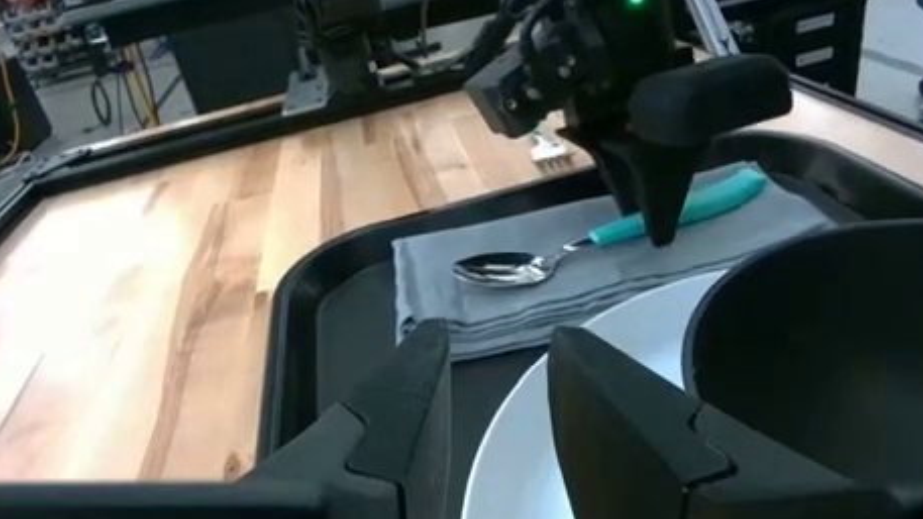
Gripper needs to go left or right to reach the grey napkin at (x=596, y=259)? Right.
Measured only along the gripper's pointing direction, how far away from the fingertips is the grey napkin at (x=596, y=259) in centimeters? Roughly 24.8 cm.
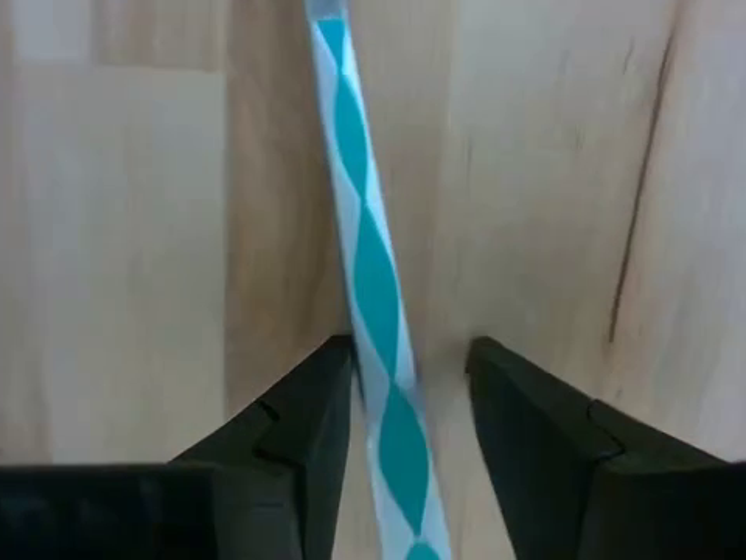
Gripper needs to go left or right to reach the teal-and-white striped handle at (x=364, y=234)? Left.
